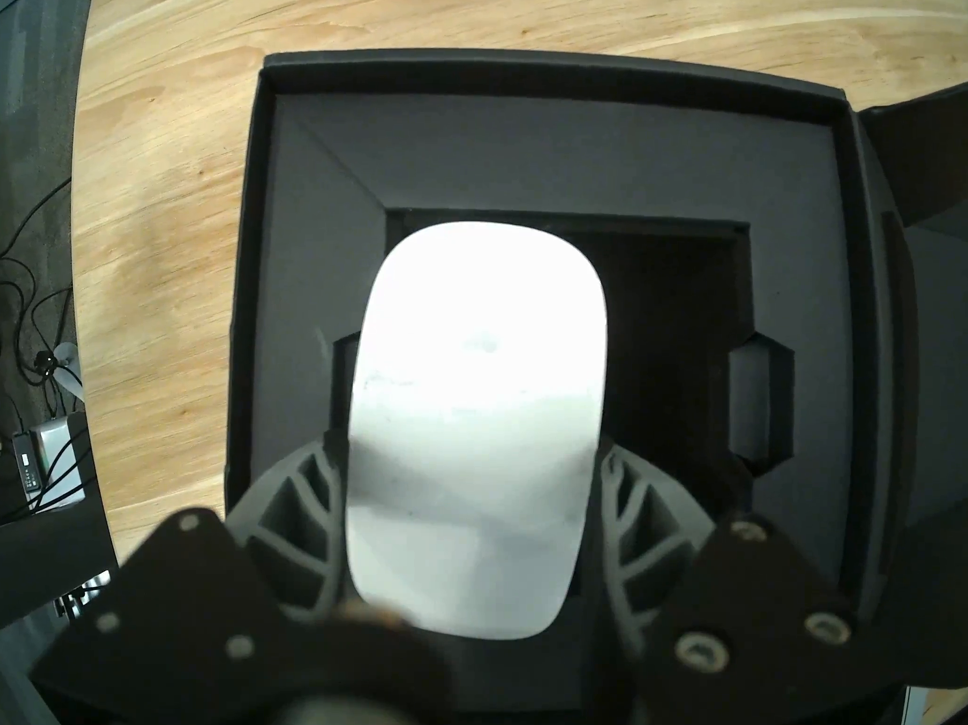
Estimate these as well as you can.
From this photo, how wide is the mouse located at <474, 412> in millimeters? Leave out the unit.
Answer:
56
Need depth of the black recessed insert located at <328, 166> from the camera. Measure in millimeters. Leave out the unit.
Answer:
147
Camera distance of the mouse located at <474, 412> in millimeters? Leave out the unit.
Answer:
99
